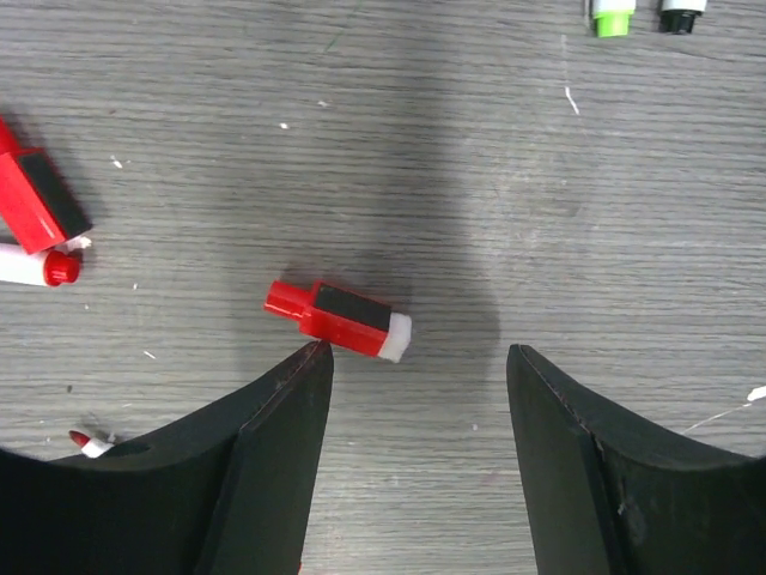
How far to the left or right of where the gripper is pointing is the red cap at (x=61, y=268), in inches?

Should be 4 in left.

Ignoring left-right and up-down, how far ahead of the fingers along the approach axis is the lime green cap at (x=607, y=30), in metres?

About 0.05 m along the axis.

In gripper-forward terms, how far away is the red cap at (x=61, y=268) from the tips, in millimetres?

Approximately 10 mm.

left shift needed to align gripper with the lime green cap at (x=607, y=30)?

no

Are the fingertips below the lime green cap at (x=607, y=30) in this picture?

Yes.

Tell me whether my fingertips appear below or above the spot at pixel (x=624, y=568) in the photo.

The fingertips appear above the spot at pixel (x=624, y=568) in the photo.

